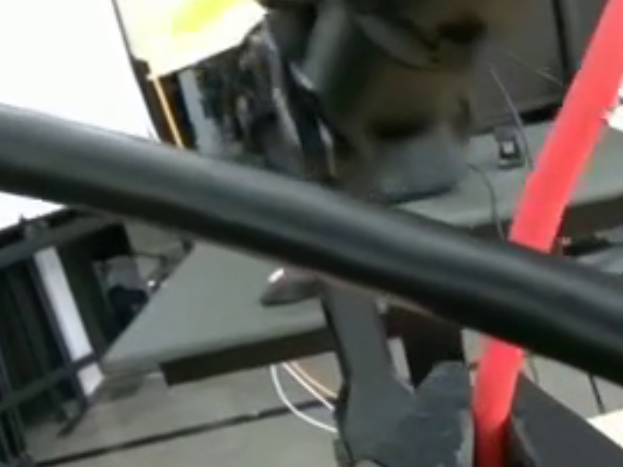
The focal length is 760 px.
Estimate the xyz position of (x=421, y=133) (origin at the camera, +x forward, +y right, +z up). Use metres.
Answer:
(0.277, 0.042, 0.037)

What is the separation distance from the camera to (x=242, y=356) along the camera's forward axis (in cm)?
92.2

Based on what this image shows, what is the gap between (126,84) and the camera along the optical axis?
319.8cm

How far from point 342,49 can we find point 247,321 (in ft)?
2.400

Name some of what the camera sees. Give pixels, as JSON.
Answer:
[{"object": "red cord", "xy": [582, 138]}]

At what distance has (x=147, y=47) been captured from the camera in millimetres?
3373

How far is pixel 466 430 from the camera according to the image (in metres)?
0.081

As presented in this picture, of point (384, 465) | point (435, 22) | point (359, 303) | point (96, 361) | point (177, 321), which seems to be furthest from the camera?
point (96, 361)

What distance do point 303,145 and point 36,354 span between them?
297.6cm

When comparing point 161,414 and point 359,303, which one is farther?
point 161,414

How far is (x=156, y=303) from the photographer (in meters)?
1.143

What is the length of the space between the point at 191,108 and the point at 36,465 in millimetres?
1604

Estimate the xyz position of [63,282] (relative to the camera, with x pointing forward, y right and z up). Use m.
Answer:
(3.301, -1.024, -0.209)

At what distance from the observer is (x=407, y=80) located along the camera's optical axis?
246 mm

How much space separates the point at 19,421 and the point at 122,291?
0.780 meters

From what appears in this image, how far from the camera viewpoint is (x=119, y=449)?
9.519ft

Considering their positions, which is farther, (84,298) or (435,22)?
(84,298)

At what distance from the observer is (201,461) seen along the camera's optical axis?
8.639ft
